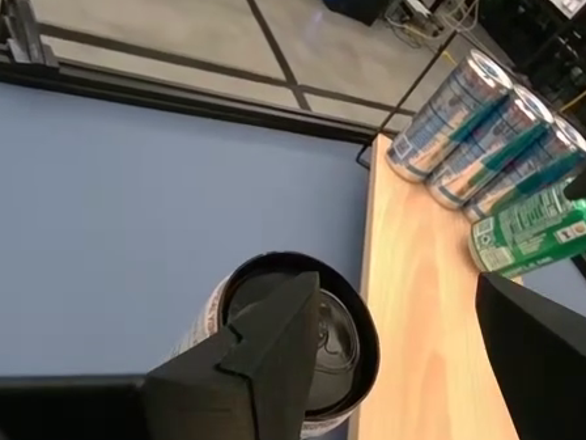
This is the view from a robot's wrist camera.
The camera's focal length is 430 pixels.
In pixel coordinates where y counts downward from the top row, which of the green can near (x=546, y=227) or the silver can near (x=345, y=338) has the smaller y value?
The green can.
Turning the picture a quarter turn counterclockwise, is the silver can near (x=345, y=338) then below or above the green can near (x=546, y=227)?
Below.
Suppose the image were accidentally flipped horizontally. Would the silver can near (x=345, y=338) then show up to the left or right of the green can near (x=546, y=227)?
Right.
